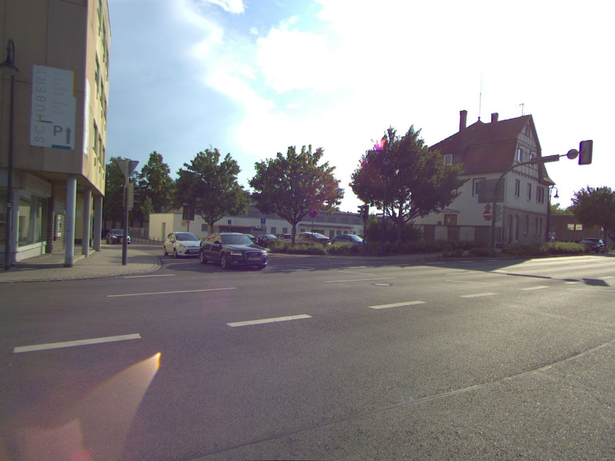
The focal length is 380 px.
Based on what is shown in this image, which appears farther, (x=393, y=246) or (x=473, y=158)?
(x=473, y=158)

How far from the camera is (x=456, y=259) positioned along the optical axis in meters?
21.2

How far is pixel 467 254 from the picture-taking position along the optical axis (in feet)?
81.5

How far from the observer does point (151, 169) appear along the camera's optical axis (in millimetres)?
72719

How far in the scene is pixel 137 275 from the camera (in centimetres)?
1152

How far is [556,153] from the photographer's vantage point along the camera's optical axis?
78.9ft

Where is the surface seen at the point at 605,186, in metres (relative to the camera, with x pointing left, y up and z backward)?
(-33.32, 4.68, -44.37)

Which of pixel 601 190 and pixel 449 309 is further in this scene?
pixel 601 190

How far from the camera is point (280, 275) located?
12.3 m

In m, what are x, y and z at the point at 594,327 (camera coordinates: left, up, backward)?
(-4.62, -1.50, -6.34)

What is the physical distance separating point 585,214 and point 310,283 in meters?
46.0

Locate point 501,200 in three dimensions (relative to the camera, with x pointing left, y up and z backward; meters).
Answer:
(-16.57, 2.45, -33.36)

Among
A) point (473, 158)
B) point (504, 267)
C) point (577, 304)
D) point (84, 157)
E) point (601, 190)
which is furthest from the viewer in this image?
point (601, 190)

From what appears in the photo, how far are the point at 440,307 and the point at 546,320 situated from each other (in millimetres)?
1742

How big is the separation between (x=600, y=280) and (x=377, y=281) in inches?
305

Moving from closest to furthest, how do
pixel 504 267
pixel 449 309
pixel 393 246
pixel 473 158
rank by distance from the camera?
pixel 449 309
pixel 504 267
pixel 393 246
pixel 473 158

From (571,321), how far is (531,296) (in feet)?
9.34

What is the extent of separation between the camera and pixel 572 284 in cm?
1170

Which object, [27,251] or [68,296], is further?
[27,251]

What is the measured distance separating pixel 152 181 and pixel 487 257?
2516 inches

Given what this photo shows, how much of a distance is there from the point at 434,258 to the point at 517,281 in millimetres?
9592

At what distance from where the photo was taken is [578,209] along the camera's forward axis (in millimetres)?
45050

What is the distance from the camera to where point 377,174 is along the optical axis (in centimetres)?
2883
